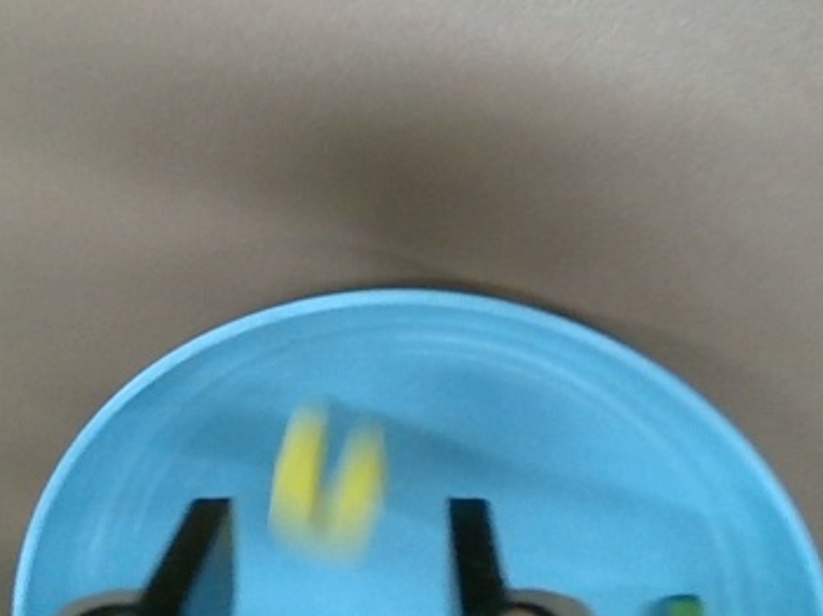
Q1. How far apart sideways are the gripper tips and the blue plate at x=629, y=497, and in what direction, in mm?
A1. 68 to the right

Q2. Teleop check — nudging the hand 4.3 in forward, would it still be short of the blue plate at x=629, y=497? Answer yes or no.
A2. No.

